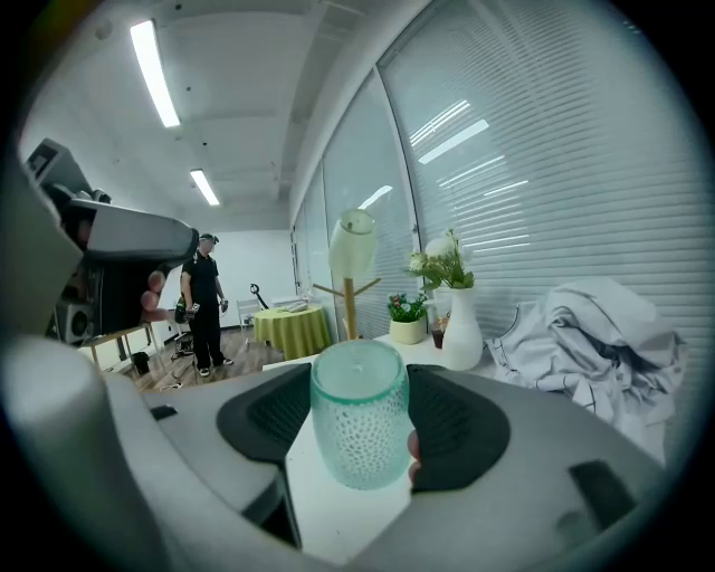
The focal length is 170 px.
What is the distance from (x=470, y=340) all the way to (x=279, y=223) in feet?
15.17

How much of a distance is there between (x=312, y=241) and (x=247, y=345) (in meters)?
2.08

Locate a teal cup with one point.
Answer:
[355,441]

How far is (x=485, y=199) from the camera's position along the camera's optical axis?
402 mm

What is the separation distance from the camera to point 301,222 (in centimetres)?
279.6

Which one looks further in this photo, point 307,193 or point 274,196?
point 274,196

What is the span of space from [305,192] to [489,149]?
7.928ft

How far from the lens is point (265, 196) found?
12.028ft

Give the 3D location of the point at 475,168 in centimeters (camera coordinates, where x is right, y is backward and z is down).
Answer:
(35.8, -40.3, -35.4)

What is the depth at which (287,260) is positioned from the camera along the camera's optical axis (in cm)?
403.1

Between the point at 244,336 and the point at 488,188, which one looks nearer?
the point at 488,188

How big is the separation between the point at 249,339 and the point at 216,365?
3.667 feet

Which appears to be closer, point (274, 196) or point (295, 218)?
point (295, 218)

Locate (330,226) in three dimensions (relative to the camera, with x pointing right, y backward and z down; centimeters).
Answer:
(-28.0, -153.0, -52.7)

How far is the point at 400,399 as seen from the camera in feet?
0.27

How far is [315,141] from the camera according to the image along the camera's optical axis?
64.95 inches

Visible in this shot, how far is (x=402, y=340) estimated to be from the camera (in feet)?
1.90

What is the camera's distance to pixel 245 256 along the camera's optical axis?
3592mm
